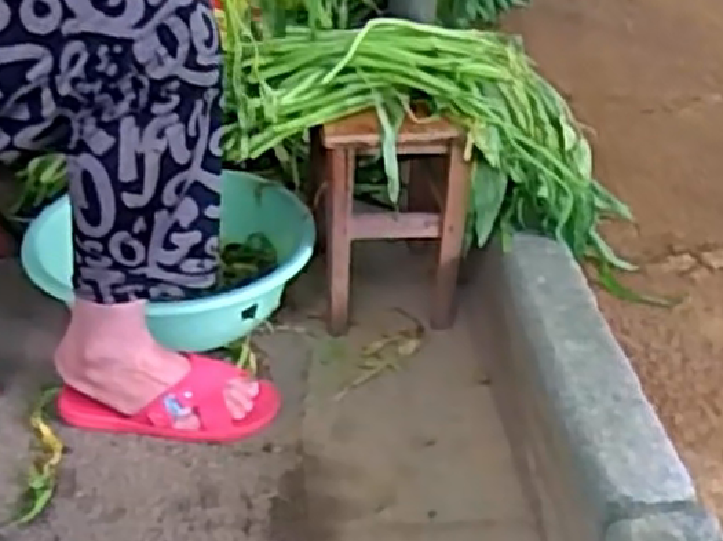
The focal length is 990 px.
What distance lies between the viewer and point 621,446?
891 mm

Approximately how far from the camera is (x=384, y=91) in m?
1.14

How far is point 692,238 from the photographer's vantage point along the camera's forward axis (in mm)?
1351

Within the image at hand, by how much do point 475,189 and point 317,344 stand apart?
0.28 metres

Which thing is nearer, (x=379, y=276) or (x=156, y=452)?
(x=156, y=452)

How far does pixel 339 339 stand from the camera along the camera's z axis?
4.121 ft

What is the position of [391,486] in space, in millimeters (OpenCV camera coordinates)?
(32, 225, 1024)

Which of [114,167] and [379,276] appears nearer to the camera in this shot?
[114,167]

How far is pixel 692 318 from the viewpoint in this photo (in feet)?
3.86

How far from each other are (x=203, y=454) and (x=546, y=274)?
431mm

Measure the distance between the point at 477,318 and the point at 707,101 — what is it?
2.442 feet

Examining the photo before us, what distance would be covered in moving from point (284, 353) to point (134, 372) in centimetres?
22.5

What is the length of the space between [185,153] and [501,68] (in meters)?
0.42

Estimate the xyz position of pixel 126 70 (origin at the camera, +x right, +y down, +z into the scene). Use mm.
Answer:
(-206, -175, 880)

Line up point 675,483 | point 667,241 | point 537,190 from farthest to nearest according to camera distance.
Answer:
1. point 667,241
2. point 537,190
3. point 675,483

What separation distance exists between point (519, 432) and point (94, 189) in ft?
1.75

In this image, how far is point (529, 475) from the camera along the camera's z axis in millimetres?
1071

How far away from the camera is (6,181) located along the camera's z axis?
1.56m

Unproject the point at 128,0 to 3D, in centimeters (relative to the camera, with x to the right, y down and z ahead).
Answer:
(-20.3, -23.5, 87.5)

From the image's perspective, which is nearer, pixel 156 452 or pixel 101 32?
pixel 101 32

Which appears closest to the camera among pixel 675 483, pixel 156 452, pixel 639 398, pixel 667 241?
pixel 675 483

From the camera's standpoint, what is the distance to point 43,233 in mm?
1199

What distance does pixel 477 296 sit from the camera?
4.216 feet
